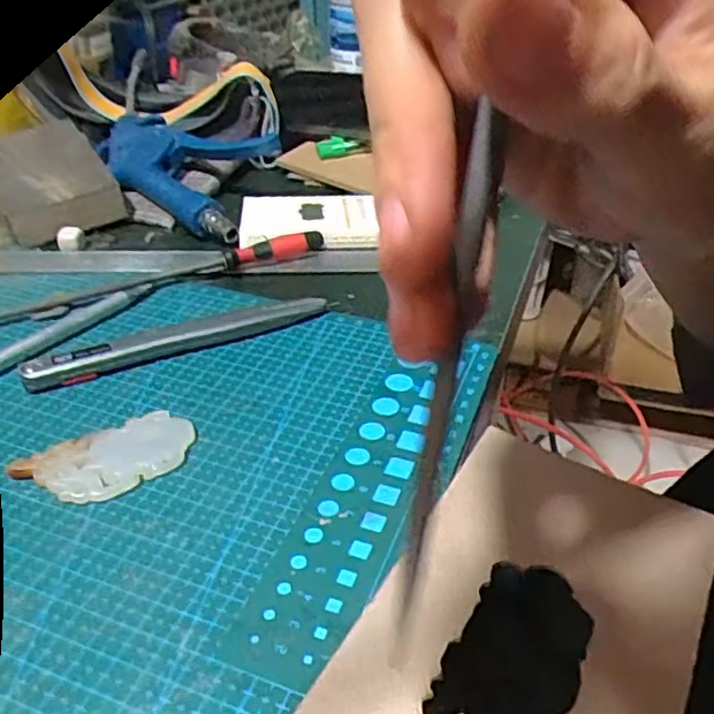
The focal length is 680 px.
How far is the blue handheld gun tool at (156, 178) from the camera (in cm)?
47.1
